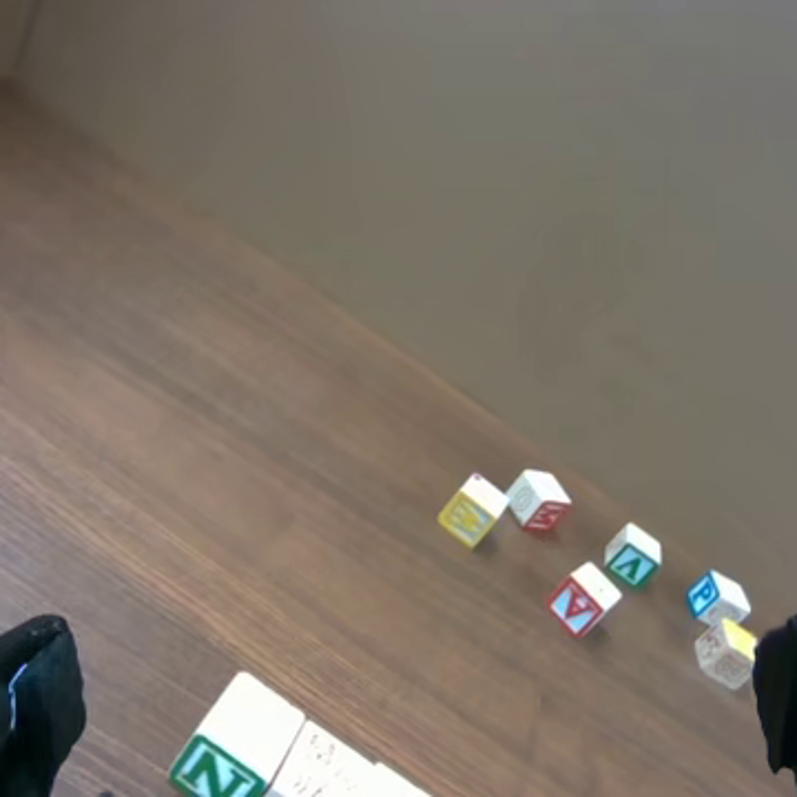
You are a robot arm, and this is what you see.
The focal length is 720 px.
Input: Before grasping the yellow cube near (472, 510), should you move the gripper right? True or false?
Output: true
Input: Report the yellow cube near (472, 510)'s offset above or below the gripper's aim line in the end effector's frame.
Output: 18.6cm down
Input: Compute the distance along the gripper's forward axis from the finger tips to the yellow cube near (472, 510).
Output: 30.2cm
